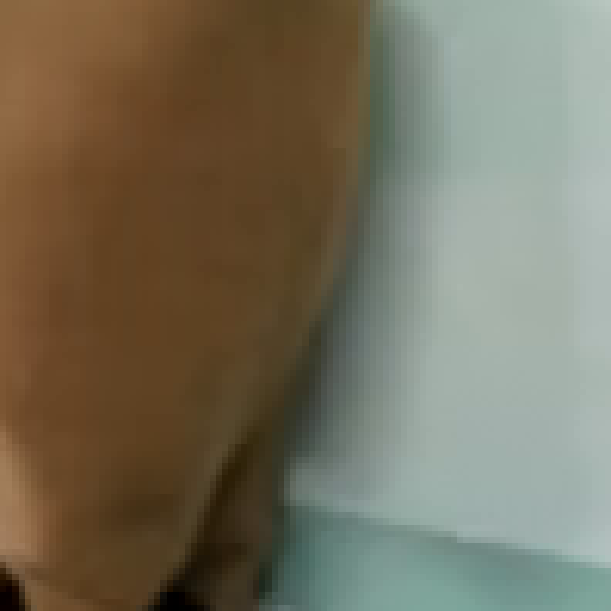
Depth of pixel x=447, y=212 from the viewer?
15.8cm from the camera.
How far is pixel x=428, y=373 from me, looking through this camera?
Pixel x=428, y=373 sits about 16.4cm away.
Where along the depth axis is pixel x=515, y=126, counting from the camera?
The depth is 15.1cm.
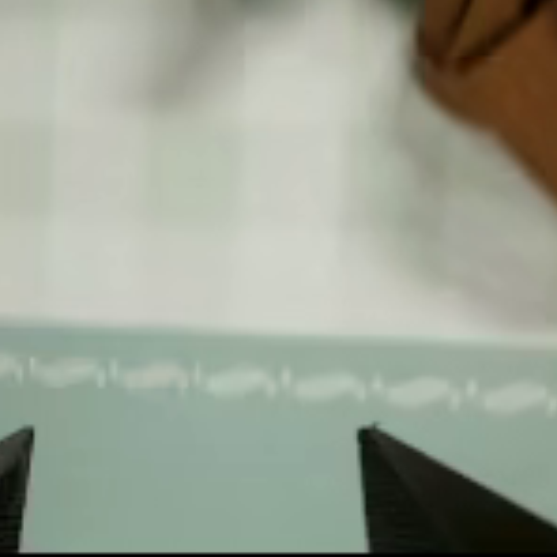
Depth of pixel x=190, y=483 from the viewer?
35.5cm from the camera.
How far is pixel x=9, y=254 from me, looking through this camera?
Pixel x=9, y=254 sits about 36.3cm away.
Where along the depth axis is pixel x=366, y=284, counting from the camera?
The depth is 35.1cm.
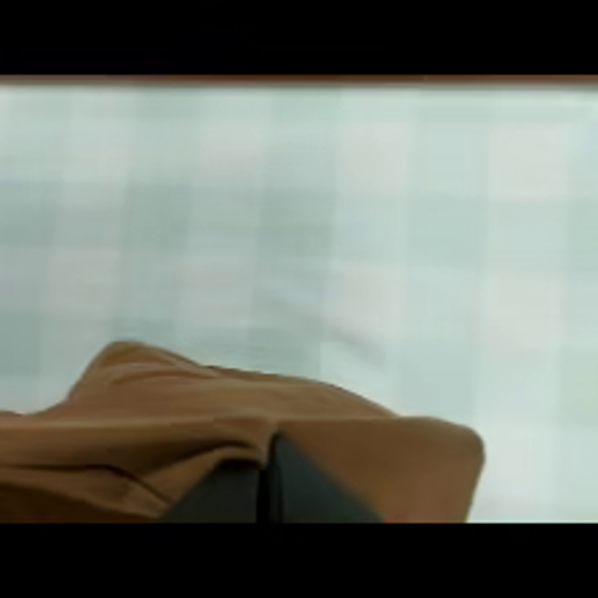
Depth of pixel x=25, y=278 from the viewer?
35.7cm from the camera.
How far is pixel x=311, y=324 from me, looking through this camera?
Pixel x=311, y=324 sits about 33.0cm away.
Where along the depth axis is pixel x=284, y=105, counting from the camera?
The depth is 34.3cm.
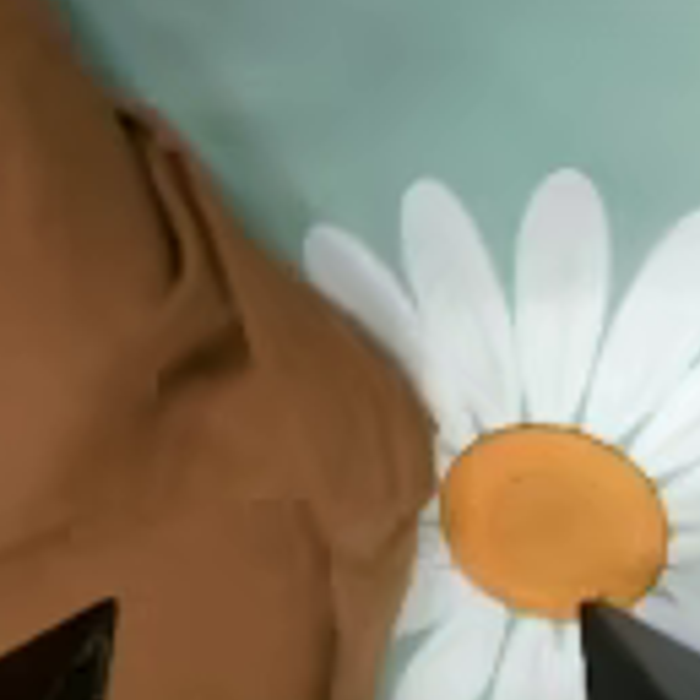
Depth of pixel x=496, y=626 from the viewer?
24.3cm from the camera.
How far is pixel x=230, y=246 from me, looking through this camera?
Pixel x=230, y=246 sits about 22.1cm away.
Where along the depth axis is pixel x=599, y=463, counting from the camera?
The depth is 22.0cm.
